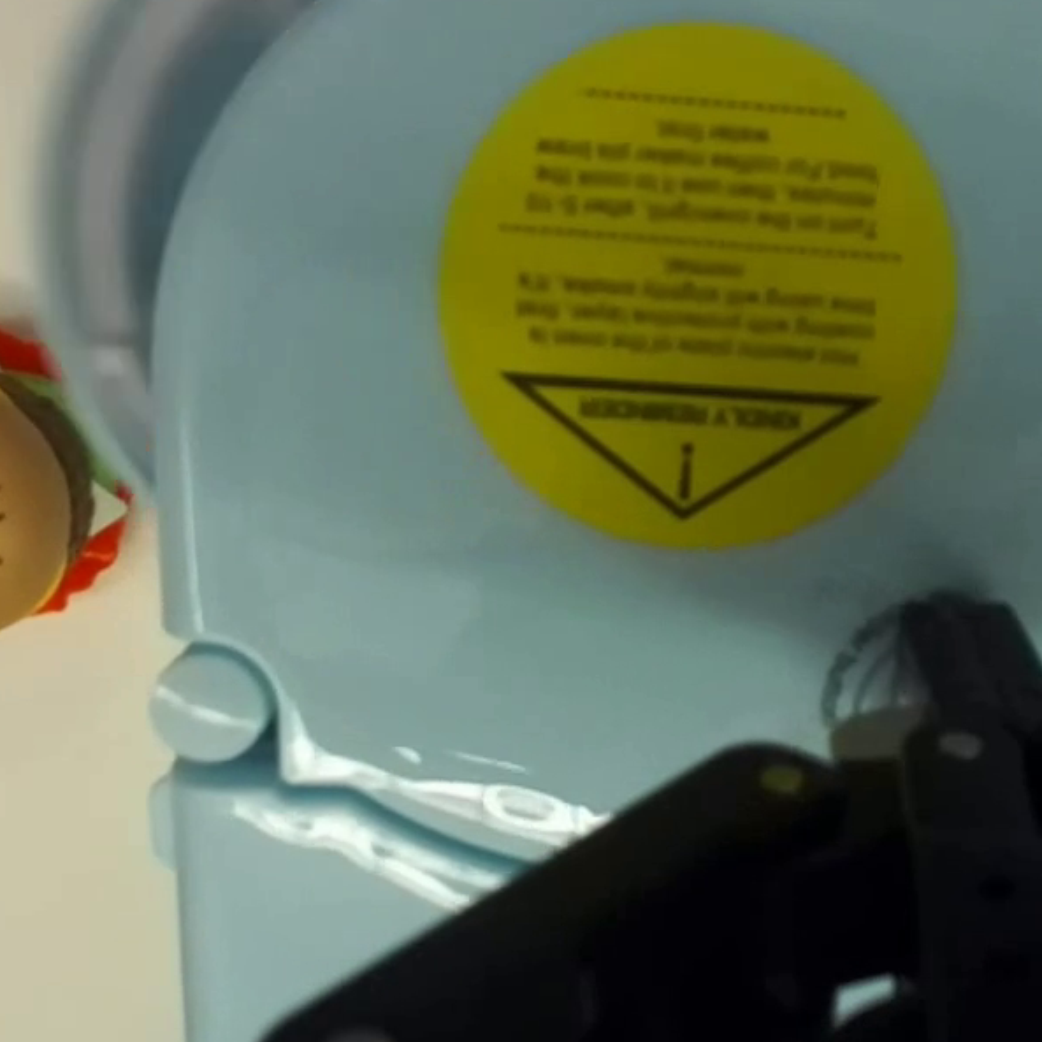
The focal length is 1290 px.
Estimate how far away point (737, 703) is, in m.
0.175
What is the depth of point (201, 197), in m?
0.157
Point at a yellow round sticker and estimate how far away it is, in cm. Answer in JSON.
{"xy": [696, 238], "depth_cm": 16.0}
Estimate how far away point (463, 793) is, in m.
0.176
